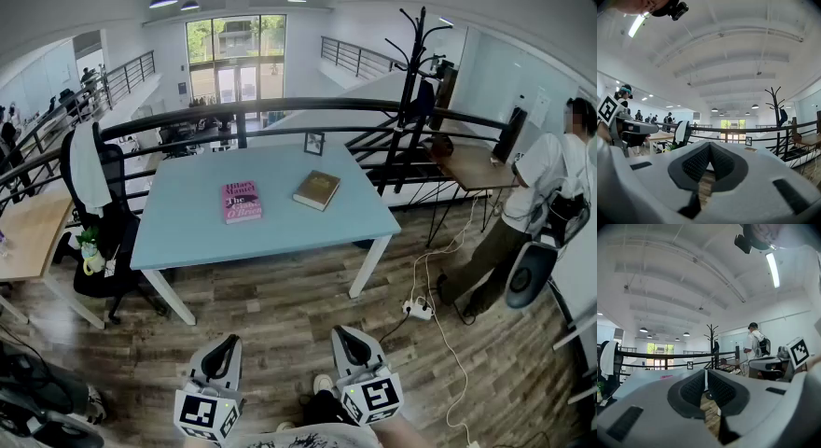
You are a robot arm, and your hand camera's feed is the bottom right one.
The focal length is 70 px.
closer one? the spot at pixel [732, 289] / the spot at pixel [686, 320] the spot at pixel [732, 289]
Estimate the distance from the camera to the spot at pixel [732, 280]. I need it in m. approx. 1.97 m
what is distance of the spot at pixel [728, 298] to the camera
I need it in m. approx. 3.09 m
Need to know the nearer one: the spot at pixel [666, 332] or the spot at pixel [757, 300]. the spot at pixel [757, 300]
I want to know how far the spot at pixel [686, 320] is from the spot at pixel [671, 285]. I need it in m. approx. 3.09 m
From where this photo was taken, how far away is the spot at pixel [671, 285] in m? approx. 2.17 m
